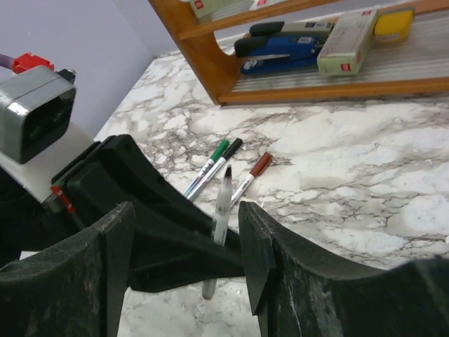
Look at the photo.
(1) If this photo were flipped top to bottom, would the red-brown pen cap @ x=266, y=158 appear to the left or right of the red cap @ x=29, y=61?
Solution: Right.
(2) If the photo were cut along a vertical line running between the red cap @ x=29, y=61 and the red-brown pen cap @ x=266, y=158, which piece would hold the red cap @ x=29, y=61, the left or right one?
Solution: Left.
